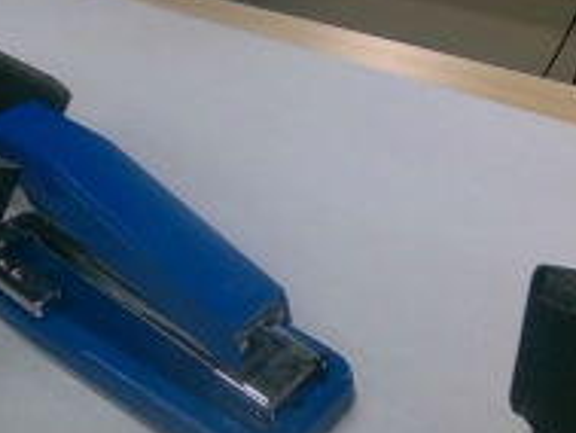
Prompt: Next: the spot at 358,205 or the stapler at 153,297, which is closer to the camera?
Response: That's the stapler at 153,297.

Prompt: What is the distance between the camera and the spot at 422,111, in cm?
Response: It's roughly 35.5 cm from the lens.

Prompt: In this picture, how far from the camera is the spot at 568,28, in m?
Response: That's 1.406 m.

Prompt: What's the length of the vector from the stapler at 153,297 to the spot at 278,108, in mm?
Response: Straight line: 192 mm.

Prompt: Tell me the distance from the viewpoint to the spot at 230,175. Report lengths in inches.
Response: I'd say 11.5 in.

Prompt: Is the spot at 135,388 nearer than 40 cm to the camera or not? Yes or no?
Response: Yes

